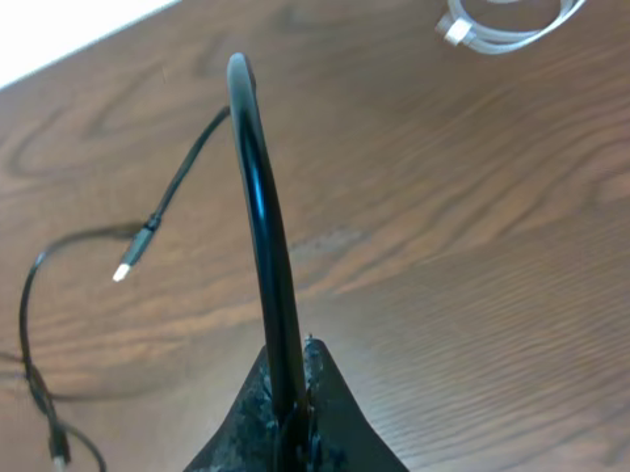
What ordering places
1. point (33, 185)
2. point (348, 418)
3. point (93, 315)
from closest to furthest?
point (348, 418) < point (93, 315) < point (33, 185)

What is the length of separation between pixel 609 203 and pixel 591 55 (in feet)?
0.42

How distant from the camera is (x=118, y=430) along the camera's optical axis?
0.39 metres

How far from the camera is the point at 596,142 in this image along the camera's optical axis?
361 millimetres

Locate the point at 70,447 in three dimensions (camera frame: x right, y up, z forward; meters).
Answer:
(-0.235, -0.204, 0.390)

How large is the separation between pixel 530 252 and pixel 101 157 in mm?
417

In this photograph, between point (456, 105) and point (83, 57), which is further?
point (83, 57)

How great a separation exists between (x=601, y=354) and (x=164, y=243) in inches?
14.95

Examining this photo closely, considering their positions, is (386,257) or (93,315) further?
(93,315)

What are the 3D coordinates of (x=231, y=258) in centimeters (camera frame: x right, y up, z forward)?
(-7.8, -2.1, 39.4)

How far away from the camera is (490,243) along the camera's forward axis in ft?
1.19

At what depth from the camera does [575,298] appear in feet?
1.14

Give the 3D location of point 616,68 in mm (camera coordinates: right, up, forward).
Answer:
(248, 138, 368)

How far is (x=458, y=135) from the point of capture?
1.244 ft

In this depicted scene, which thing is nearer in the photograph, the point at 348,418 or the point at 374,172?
the point at 348,418

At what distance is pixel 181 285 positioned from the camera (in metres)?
0.40

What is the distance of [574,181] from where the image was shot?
35.9cm

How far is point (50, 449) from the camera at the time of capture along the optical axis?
0.39 meters

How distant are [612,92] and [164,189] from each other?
0.40 m

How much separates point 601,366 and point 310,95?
1.080 feet

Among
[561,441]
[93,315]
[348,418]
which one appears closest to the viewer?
[348,418]

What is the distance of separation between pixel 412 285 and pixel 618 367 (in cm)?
16.0

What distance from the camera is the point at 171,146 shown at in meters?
0.42
